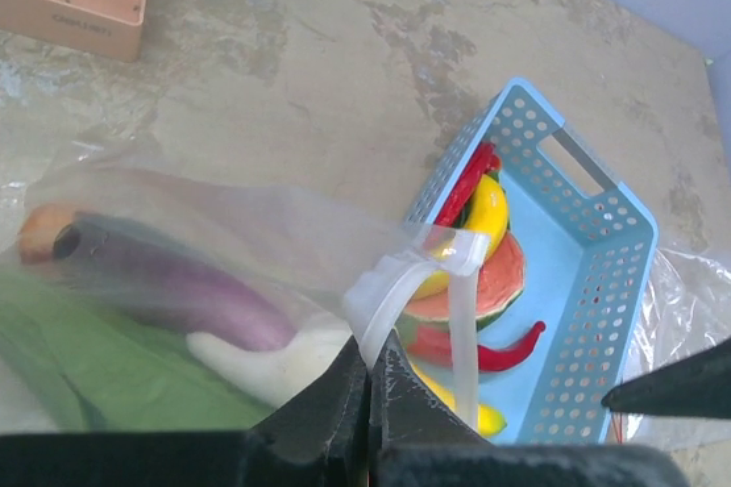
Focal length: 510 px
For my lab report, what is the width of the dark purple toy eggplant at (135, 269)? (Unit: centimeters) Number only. 4.7
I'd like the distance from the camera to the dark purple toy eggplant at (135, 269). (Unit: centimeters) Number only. 29.7
